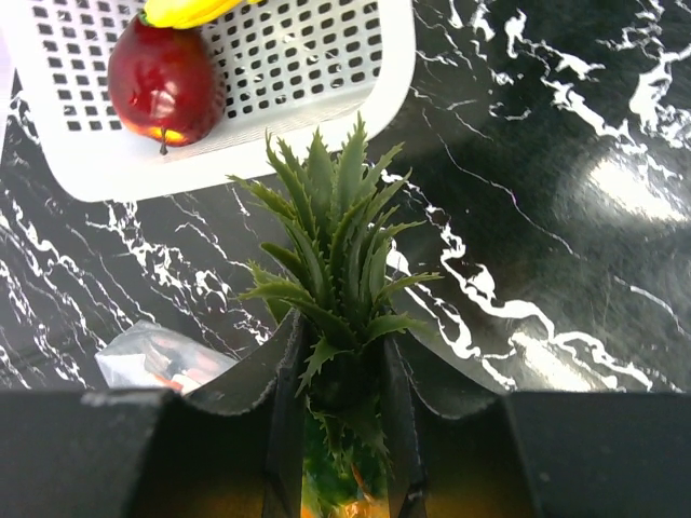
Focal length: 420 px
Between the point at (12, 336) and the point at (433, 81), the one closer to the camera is the point at (433, 81).
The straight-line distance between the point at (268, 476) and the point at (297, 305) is 6 centimeters.
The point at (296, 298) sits 12 centimeters from the camera.
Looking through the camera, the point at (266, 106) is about 32 centimeters away.
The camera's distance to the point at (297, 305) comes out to 12 centimeters.
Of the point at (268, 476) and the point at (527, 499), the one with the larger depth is the point at (268, 476).
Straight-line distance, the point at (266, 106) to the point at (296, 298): 24 centimeters.
